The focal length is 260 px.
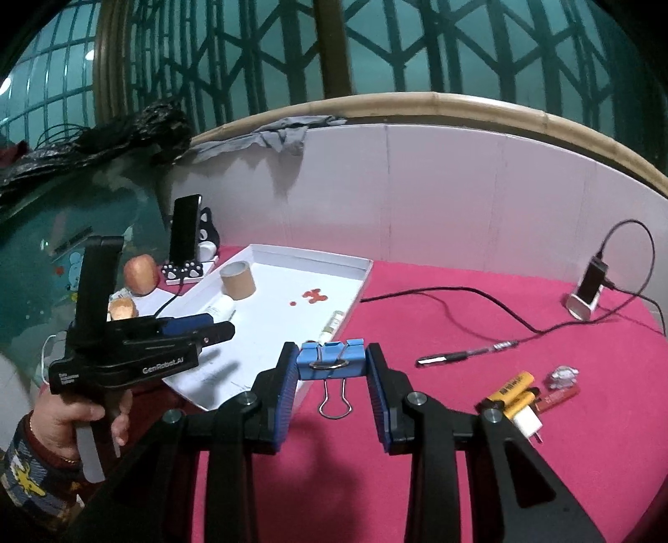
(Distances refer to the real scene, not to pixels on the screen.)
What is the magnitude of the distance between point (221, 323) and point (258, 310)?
6.34 inches

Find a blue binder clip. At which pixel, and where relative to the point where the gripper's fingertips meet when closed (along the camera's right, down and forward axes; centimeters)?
(331, 360), offset (-0.1, -0.1, -1.5)

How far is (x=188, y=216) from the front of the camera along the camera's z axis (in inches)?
18.67

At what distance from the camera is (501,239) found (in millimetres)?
376

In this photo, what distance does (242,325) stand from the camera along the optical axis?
36.1cm

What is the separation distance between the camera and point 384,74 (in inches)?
18.27

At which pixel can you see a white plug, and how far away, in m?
[528,422], 0.164 m

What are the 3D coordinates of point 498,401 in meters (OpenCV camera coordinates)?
(0.172, 0.123, 0.203)

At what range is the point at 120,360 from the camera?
120mm

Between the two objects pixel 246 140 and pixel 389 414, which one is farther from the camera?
pixel 246 140

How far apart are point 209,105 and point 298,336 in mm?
782

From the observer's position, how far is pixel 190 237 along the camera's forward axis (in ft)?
1.545

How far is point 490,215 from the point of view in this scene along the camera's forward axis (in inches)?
14.29

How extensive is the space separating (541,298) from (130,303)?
29.41 inches

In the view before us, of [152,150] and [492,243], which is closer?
[492,243]

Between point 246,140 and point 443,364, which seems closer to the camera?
point 443,364

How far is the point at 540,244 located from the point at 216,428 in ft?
1.684

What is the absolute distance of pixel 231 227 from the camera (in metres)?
0.562

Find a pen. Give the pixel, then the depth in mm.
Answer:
[467,355], 273 mm

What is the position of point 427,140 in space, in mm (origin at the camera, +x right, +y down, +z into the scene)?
(150, -221, 337)
